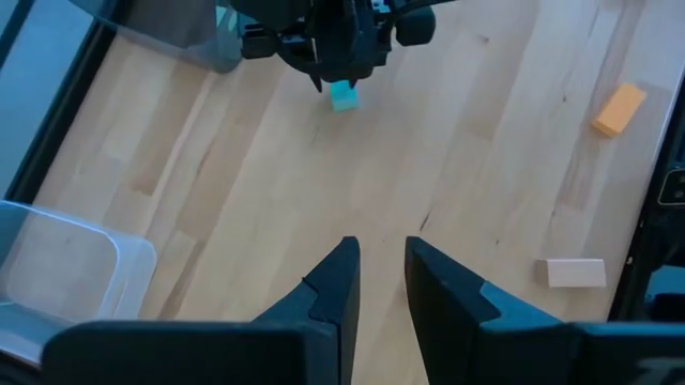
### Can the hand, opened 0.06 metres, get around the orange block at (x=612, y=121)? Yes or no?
yes

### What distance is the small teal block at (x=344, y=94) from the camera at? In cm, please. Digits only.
42.1

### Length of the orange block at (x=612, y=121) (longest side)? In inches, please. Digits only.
2.7

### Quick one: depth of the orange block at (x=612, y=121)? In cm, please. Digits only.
41.8

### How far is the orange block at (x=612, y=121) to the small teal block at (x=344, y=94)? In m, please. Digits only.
0.329

